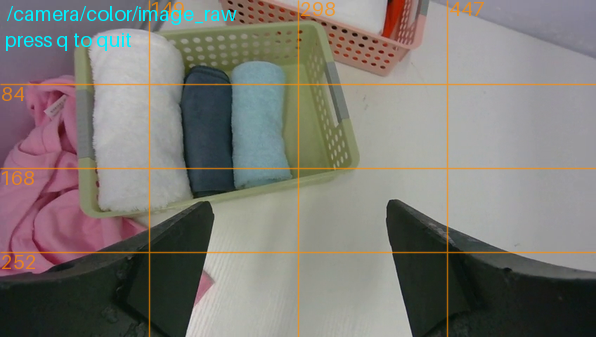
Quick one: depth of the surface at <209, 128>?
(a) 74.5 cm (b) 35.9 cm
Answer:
(b)
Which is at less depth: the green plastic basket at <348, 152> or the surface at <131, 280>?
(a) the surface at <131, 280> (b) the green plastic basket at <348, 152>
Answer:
(a)
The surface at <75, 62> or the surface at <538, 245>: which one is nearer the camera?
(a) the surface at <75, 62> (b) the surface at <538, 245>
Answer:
(a)
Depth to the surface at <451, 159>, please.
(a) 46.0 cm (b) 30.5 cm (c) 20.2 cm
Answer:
(a)
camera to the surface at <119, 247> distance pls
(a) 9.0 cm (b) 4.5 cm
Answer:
(a)
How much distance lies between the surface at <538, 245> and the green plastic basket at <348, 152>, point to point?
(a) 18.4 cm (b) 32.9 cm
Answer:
(b)
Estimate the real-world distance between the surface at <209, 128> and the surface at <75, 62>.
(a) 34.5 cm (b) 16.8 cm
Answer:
(b)
